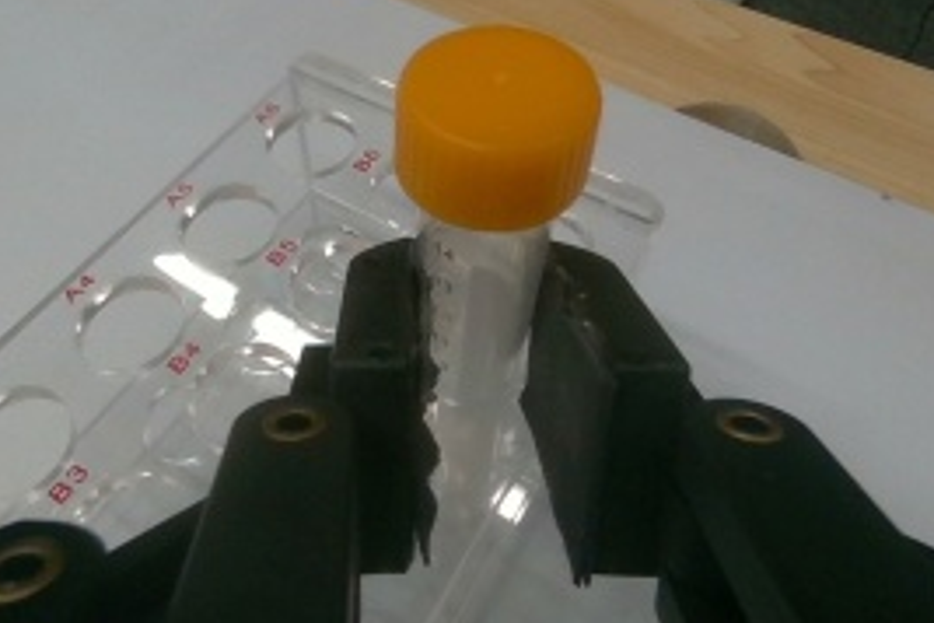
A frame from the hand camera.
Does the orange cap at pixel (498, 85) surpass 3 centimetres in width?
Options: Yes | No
No
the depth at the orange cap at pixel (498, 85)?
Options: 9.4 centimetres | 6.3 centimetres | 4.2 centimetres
6.3 centimetres
